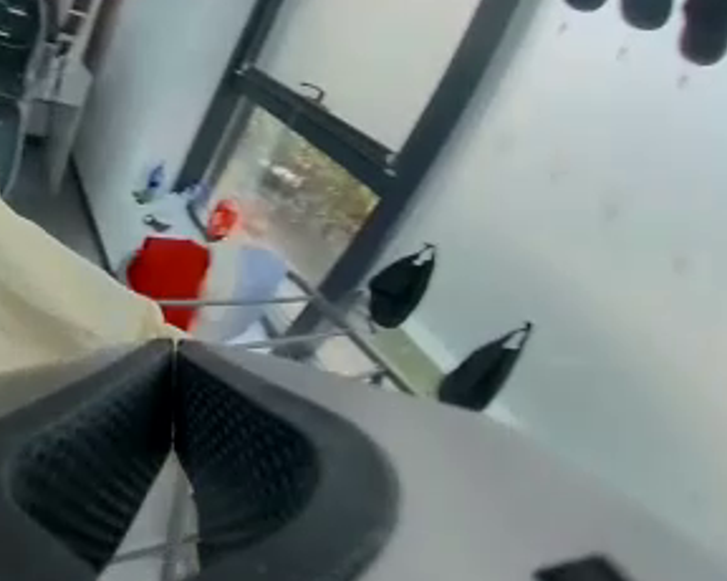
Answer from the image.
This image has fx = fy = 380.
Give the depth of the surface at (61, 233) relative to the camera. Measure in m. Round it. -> Somewhere near 1.43 m.
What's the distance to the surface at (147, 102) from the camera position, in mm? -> The camera is 1228 mm from the surface at (147, 102).
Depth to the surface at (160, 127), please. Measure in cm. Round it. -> Approximately 128 cm.
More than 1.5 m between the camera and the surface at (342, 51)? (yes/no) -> No
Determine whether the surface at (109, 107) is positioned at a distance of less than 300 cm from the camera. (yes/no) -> Yes
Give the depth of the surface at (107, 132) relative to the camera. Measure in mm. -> 1456 mm from the camera.
